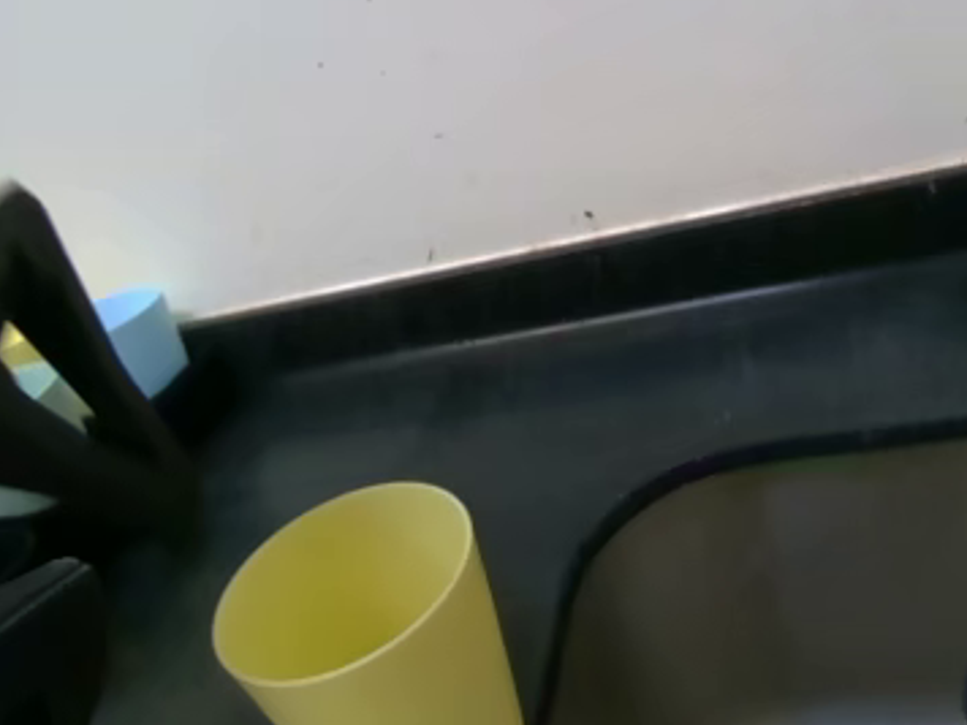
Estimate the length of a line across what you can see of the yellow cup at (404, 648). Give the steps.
Real span ≈ 6.9 cm
Opposite edges: (246, 689), (499, 624)
Span in the image = √((499 - 246)² + (689 - 624)²) = 261 px
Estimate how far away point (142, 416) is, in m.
0.208
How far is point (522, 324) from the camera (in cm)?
52.9
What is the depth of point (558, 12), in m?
0.459
